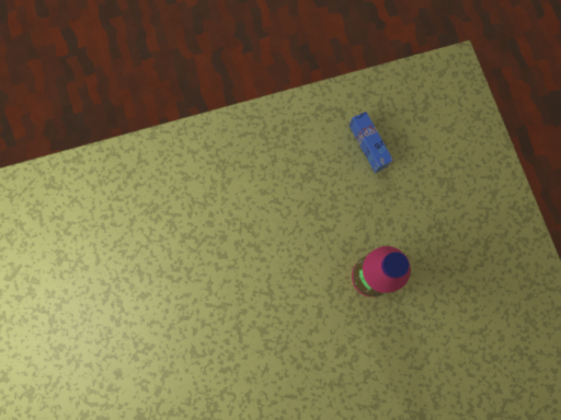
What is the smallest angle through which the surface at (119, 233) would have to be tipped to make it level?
0 degrees
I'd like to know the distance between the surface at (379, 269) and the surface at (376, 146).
21.5 cm
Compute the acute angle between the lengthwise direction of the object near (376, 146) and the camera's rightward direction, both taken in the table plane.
64 degrees
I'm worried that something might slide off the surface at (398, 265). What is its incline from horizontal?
0 degrees
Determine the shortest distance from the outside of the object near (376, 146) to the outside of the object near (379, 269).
12.6 cm
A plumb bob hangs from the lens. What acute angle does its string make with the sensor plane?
78 degrees
